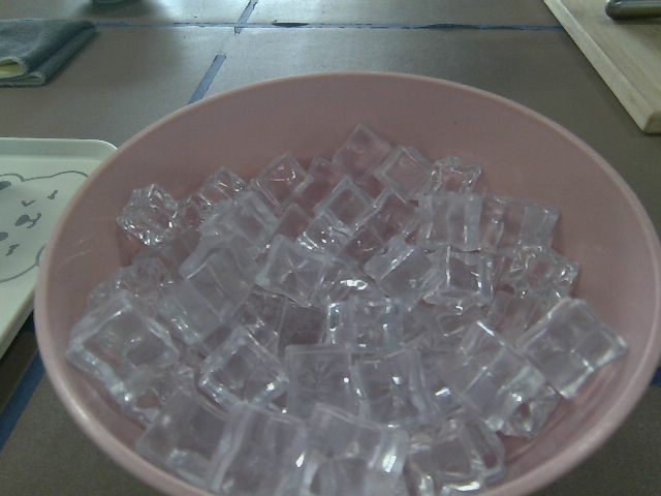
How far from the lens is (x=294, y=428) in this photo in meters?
0.131

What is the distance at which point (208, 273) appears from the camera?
0.185m

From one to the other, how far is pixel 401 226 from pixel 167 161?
0.112 metres

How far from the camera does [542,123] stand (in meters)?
0.200

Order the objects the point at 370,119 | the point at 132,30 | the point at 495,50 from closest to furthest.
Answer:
1. the point at 370,119
2. the point at 495,50
3. the point at 132,30

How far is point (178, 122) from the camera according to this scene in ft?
0.718

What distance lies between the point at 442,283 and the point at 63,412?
0.181 meters

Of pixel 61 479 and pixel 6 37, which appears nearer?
pixel 61 479

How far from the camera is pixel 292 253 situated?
0.684 ft

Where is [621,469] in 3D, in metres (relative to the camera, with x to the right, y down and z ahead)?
(0.118, 0.089, 0.194)

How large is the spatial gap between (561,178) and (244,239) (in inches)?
5.28

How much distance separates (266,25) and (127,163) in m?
0.383

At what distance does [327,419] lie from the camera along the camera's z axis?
129 millimetres

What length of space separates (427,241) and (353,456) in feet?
0.384

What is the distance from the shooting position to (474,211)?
8.48 inches

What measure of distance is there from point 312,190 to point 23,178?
237 mm

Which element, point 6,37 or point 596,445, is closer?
point 596,445

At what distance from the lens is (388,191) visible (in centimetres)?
23.9

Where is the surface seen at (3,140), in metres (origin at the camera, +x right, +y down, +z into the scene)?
(-0.250, -0.085, 0.365)

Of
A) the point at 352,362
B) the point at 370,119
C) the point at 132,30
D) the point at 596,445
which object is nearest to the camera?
the point at 596,445

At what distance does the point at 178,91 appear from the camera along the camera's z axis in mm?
429

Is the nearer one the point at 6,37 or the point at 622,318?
the point at 622,318

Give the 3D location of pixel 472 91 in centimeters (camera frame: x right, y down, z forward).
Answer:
(6.5, -7.3, 22.1)
